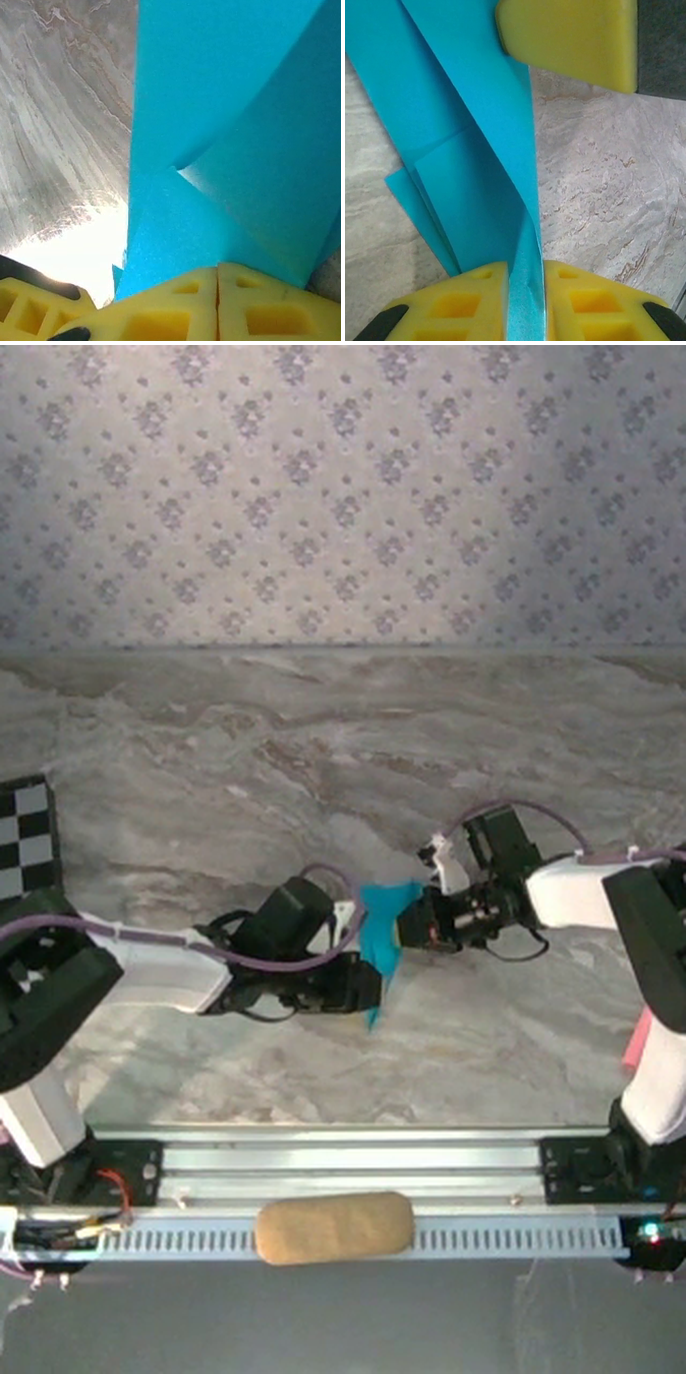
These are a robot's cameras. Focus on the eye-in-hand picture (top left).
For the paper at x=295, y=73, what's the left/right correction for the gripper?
Right: 1.3 cm.
